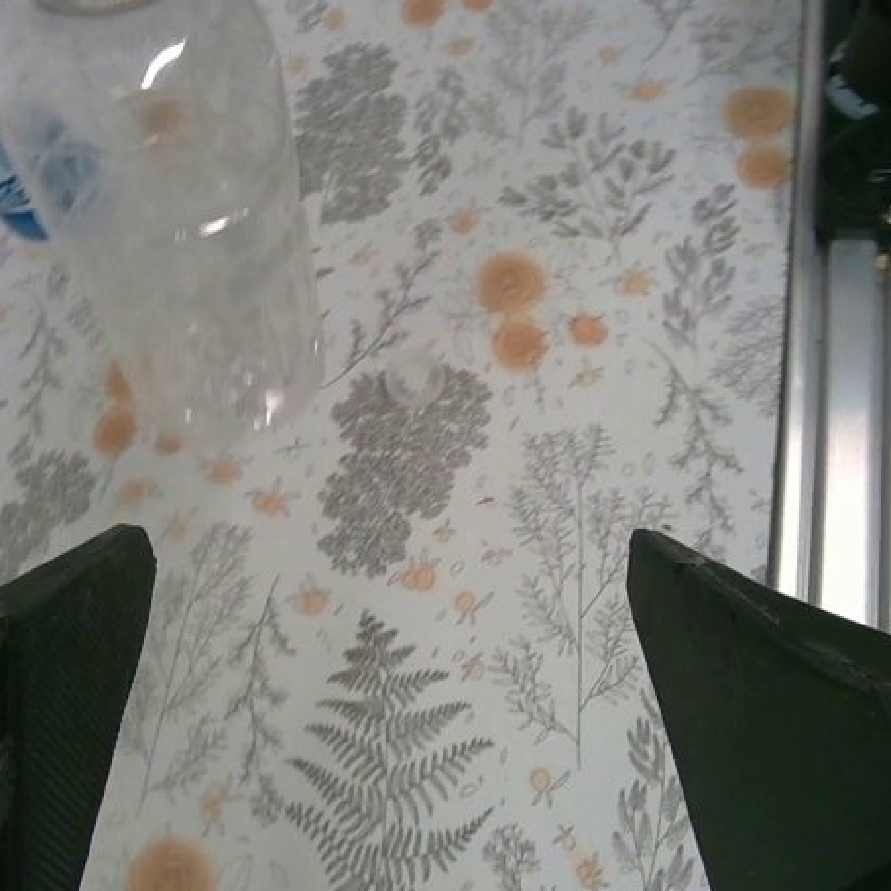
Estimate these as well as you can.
Out of the aluminium rail near (890, 406) and the small pale cap near (414, 380), the TCP is closer to the small pale cap.
